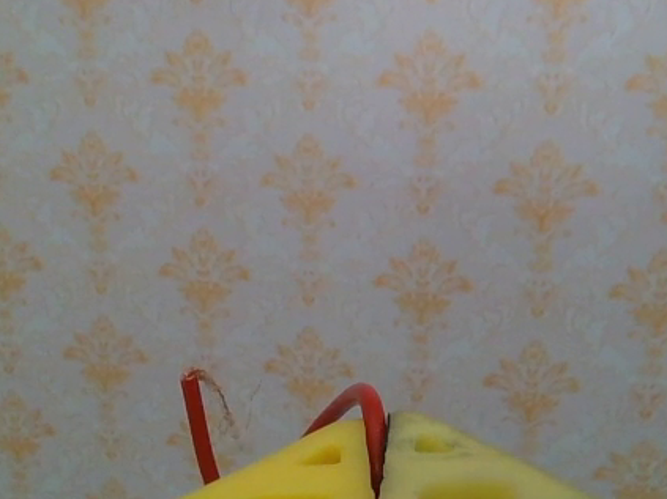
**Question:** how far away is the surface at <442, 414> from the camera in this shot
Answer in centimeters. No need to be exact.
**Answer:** 40 centimeters

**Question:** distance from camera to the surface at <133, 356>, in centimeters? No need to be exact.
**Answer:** 43 centimeters

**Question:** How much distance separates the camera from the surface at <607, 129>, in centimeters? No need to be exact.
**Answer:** 34 centimeters

